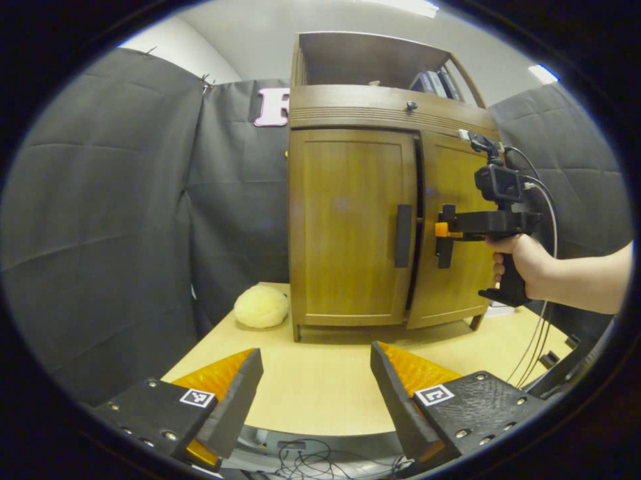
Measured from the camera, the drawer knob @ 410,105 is 18.9 centimetres away.
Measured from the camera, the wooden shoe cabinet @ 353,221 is 23.2 centimetres away.
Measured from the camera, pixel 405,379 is 8.3 centimetres away.
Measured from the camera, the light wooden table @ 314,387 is 18.0 centimetres away.
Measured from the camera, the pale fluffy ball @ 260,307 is 30.1 centimetres away.
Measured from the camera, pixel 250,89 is 51.7 centimetres away.
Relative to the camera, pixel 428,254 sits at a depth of 23.4 centimetres.
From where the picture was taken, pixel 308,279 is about 24.8 centimetres away.
